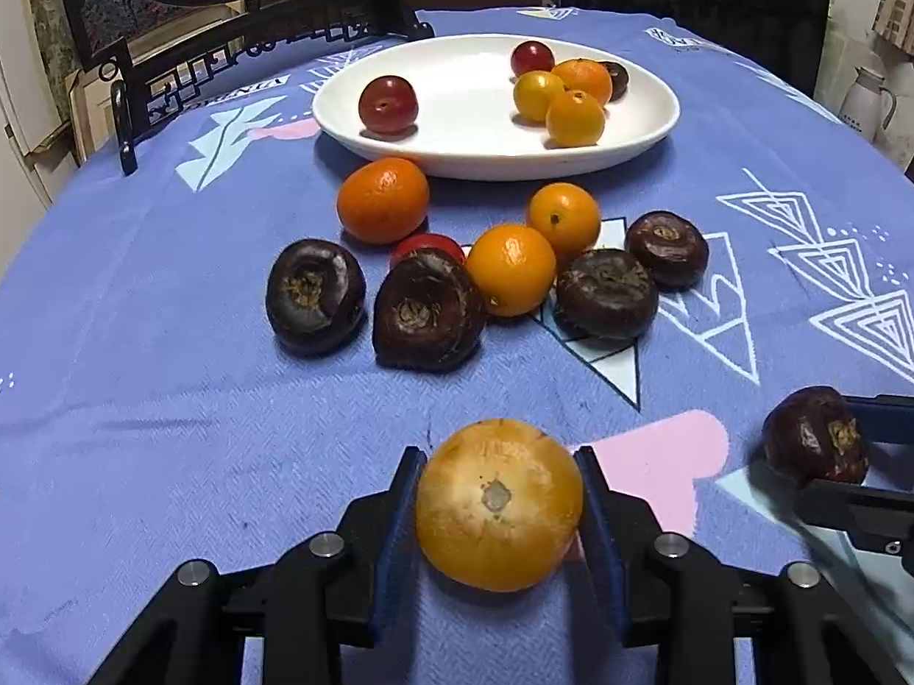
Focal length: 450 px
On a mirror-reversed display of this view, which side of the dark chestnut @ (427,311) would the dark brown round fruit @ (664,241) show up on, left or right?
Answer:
left
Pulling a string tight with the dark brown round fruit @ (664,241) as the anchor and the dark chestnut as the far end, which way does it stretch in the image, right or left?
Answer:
left
